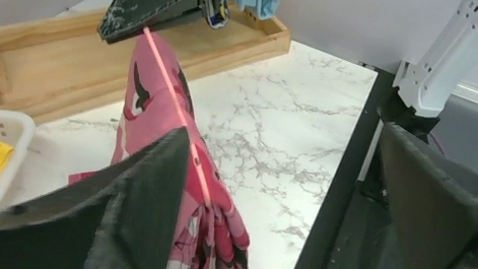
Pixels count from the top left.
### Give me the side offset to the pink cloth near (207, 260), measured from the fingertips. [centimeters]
left 7.2 cm

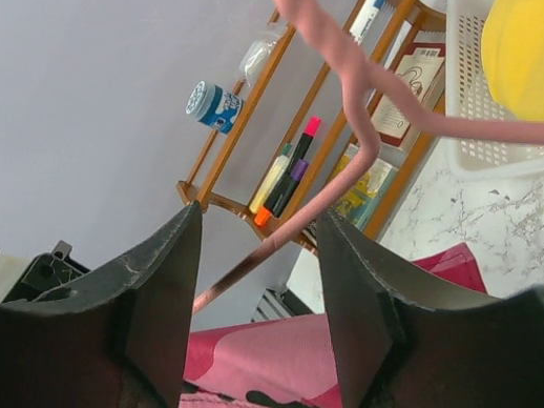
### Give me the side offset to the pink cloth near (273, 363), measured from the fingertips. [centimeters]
right 0.6 cm

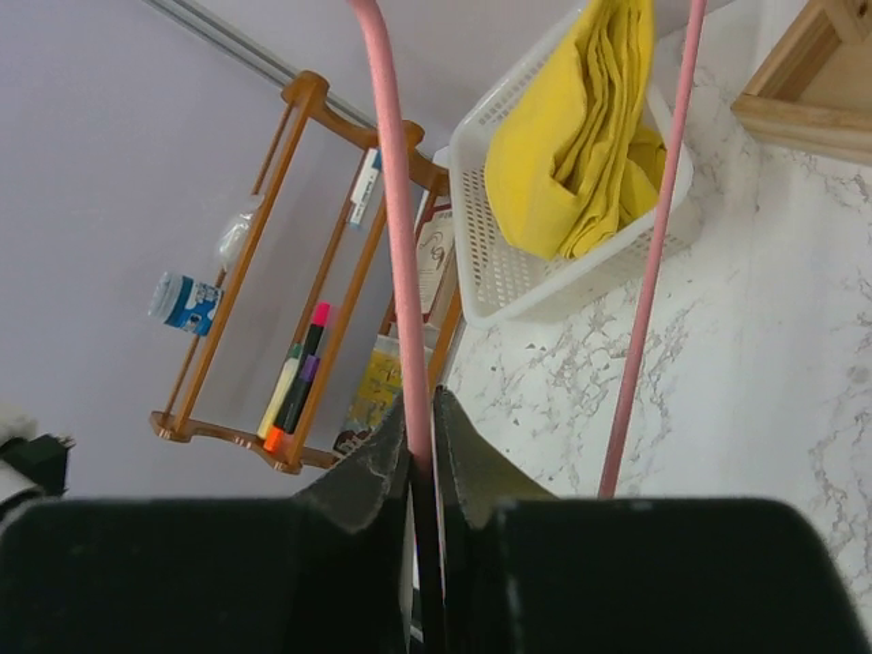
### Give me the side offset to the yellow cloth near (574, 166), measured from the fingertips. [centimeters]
right 12.9 cm

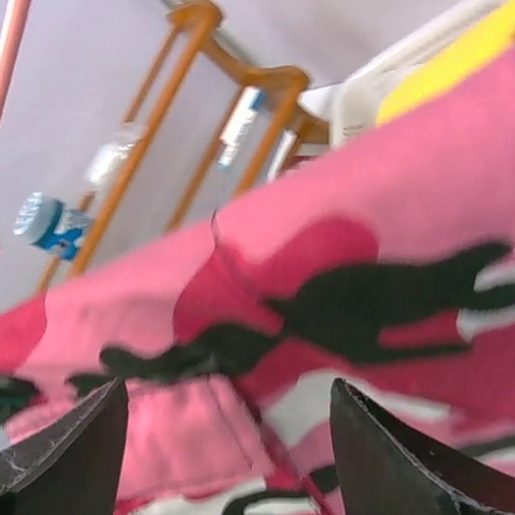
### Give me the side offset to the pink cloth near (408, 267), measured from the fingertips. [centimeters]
right 5.0 cm

